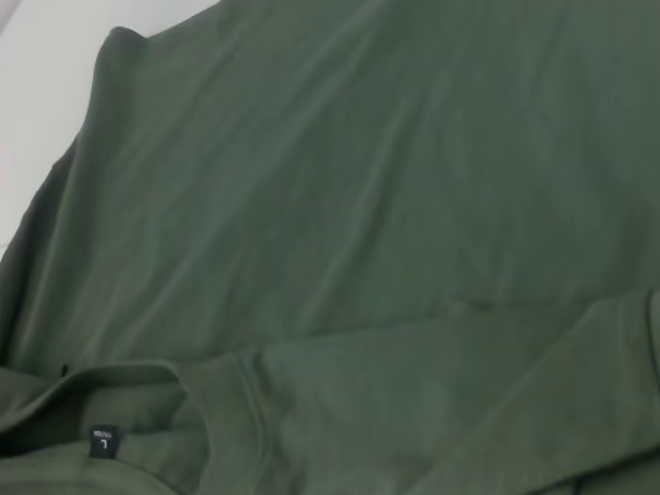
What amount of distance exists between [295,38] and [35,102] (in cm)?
34.5

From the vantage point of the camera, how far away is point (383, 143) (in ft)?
1.341

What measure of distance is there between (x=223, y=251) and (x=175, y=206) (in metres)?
0.073

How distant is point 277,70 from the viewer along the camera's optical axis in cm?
51.7

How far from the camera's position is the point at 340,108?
0.450 metres

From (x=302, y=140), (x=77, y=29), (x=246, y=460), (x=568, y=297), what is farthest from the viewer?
(x=77, y=29)

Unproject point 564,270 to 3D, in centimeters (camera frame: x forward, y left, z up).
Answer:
(29.1, -7.8, -0.8)

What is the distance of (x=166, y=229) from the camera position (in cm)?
49.0

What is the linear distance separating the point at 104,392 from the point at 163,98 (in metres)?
0.238

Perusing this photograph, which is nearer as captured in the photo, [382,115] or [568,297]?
[568,297]

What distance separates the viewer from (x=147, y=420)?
390 millimetres

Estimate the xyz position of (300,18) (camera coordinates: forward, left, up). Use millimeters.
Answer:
(538, 17, 138)

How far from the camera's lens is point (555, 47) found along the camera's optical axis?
37.0 centimetres

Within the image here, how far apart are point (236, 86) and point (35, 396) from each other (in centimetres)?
21.1

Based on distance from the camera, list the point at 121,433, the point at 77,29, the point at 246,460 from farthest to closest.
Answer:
1. the point at 77,29
2. the point at 121,433
3. the point at 246,460

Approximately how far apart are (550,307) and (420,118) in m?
0.145

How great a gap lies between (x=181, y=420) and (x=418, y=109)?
17.3 centimetres

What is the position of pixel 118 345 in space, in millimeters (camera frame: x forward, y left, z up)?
(444, 104, -49)

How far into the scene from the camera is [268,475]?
0.327 metres

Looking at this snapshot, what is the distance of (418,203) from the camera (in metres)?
0.366

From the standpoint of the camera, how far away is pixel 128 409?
400 mm

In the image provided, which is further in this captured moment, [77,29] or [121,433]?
[77,29]
